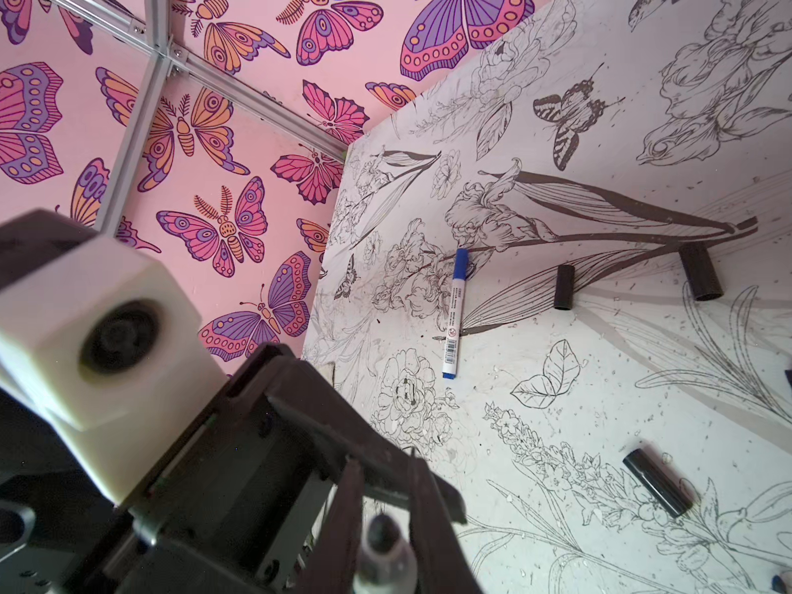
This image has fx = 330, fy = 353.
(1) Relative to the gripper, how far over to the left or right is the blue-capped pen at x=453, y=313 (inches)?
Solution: Right 3.2 inches
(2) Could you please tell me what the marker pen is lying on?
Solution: The marker pen is lying on a white surface decorated with floral line drawings.
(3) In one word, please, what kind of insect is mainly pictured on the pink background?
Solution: Butterflies
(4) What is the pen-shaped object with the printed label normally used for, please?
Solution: Writing or drawing
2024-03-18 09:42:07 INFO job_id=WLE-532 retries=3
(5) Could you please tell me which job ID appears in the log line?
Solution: The job ID in the log line is WLE-532.
